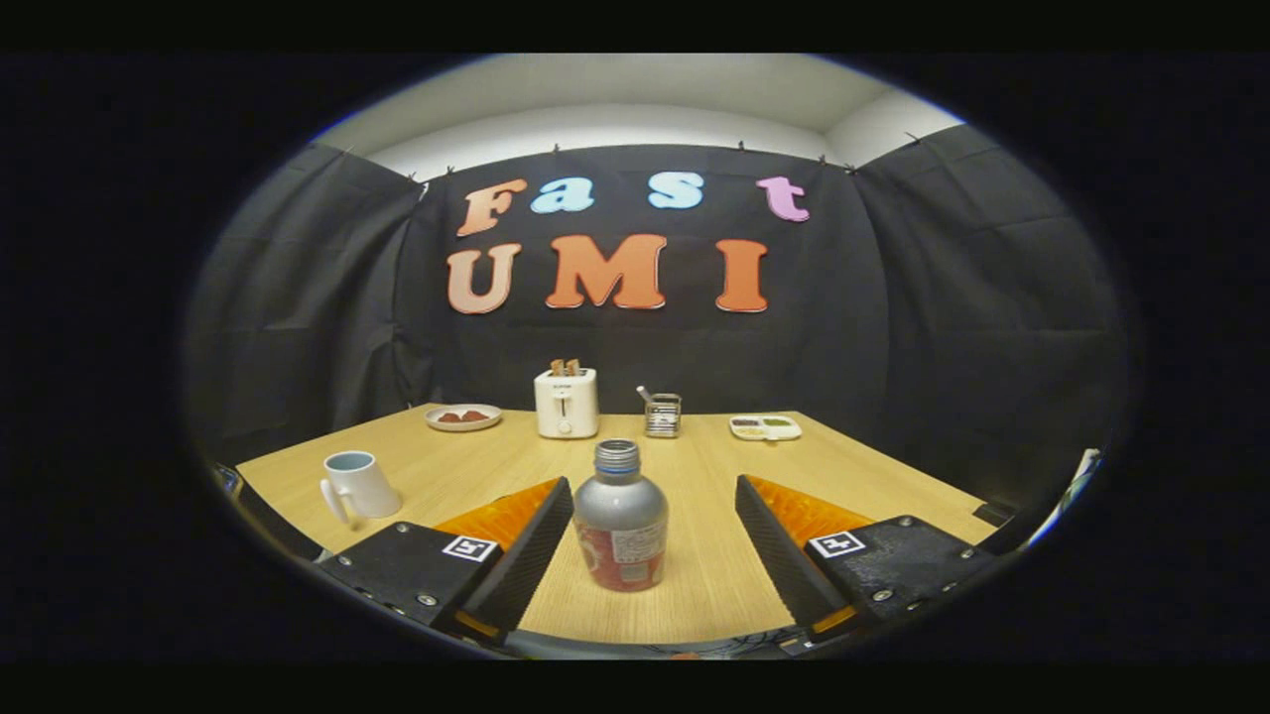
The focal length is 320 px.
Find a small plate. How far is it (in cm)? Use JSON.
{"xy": [756, 427], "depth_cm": 68.6}
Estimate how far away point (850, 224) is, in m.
0.809
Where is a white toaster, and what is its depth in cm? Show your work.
Position in the image: (567, 400)
Opposite edges: (535, 404), (596, 402)
Size in pixels = √((596 - 535)² + (404 - 402)²) = 61 px
Actual size ≈ 13.0 cm
Distance = focal length · actual size / size in pixels = 320 · 13.0 / 61 = 68.2 cm
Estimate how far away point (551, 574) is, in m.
0.230
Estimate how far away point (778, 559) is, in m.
0.081
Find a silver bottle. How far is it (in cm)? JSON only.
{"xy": [619, 499], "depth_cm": 19.6}
